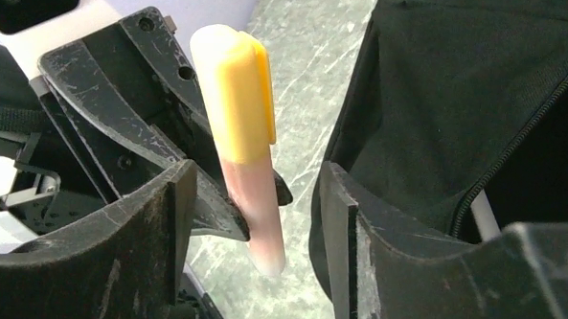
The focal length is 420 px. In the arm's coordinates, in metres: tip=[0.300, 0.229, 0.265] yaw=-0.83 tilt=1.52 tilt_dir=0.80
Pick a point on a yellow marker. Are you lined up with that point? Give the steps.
Yellow marker: at (232, 62)
Where the gripper would land if lowered straight down: (258, 169)
Gap right in the picture ≈ 0.036 m, ignoring height (the point only appears left of the landing spot because of the viewpoint)
Gap up in the picture ≈ 0.005 m
Picture right, in the arm's axes = (cos(yaw), sin(yaw)) = (cos(-0.83), sin(-0.83)) = (0.675, -0.738)
Picture up, in the arm's axes = (-sin(yaw), cos(yaw)) = (0.738, 0.675)
Move = gap right * picture right + gap up * picture up = 0.036 * (0.675, -0.738) + 0.005 * (0.738, 0.675) = (0.028, -0.023) m
New position = tip + move = (0.300, 0.229) + (0.028, -0.023) = (0.328, 0.206) m
Length of the move = sqrt(0.028^2 + (-0.023)^2) = 0.036 m
Lined up (within 0.02 m)? 0.036 >= 0.02, so no
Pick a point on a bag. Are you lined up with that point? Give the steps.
Bag: at (508, 102)
Where the gripper would land if lowered straight down: (258, 169)
Gap right in the picture ≈ 0.052 m
Gap up in the picture ≈ 0.061 m
Picture right, in the arm's axes = (cos(yaw), sin(yaw)) = (cos(-0.83), sin(-0.83)) = (0.675, -0.738)
Picture up, in the arm's axes = (-sin(yaw), cos(yaw)) = (0.738, 0.675)
Move = gap right * picture right + gap up * picture up = 0.052 * (0.675, -0.738) + 0.061 * (0.738, 0.675) = (0.080, 0.003) m
New position = tip + move = (0.300, 0.229) + (0.080, 0.003) = (0.380, 0.232) m
Length of the move = sqrt(0.080^2 + 0.003^2) = 0.080 m
Lined up (within 0.02 m)? 0.080 >= 0.02, so no
